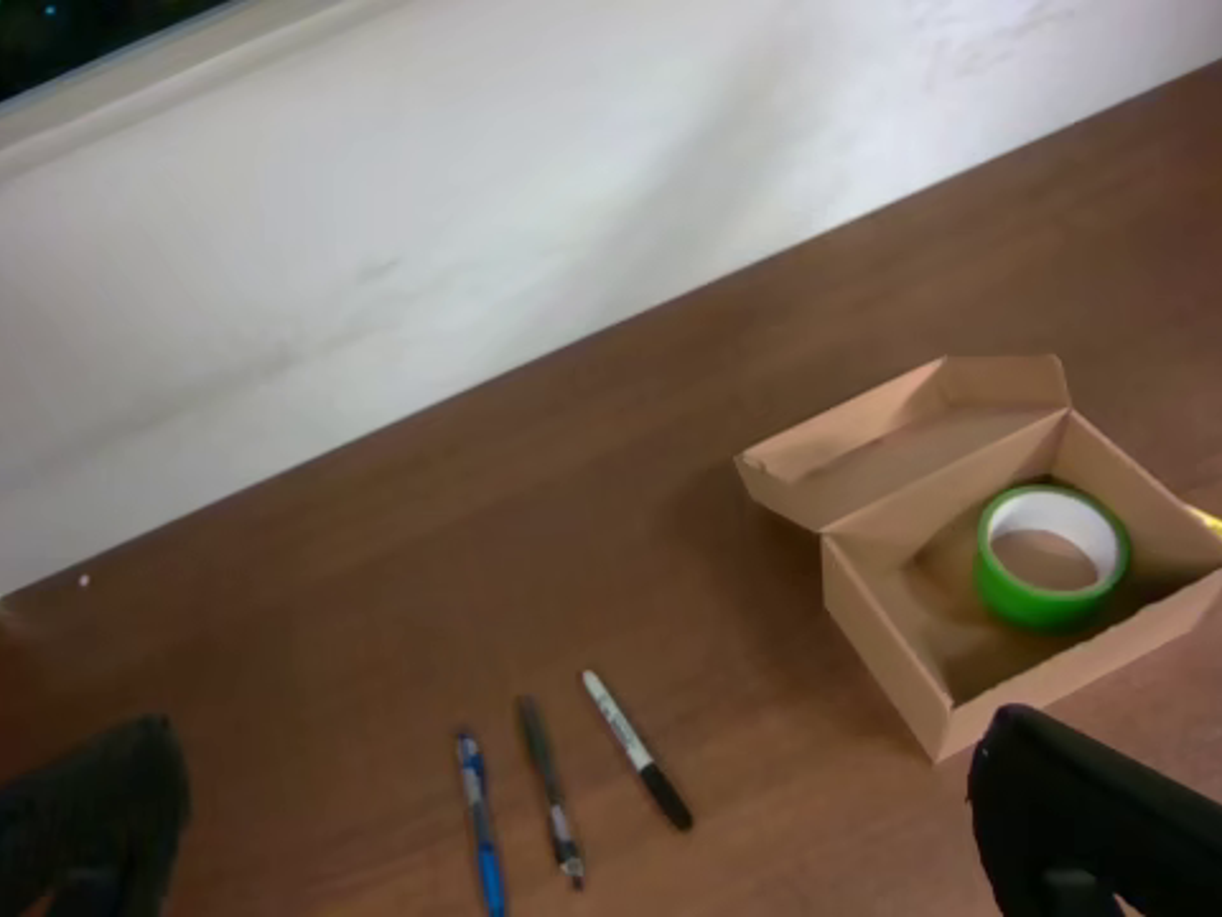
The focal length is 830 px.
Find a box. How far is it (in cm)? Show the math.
Position in the image: (882, 475)
Opposite edges: (897, 381), (1096, 679)
Apparent size = sqrt((1096 - 897)^2 + (679 - 381)^2) = 358 px
Actual size: about 26.3 cm
Depth = focal length * actual size / apparent size = 830 * 26.3 / 358 = 61.0 cm
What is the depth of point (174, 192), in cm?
61.5
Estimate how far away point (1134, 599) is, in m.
0.539
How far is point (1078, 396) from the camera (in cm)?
66.6
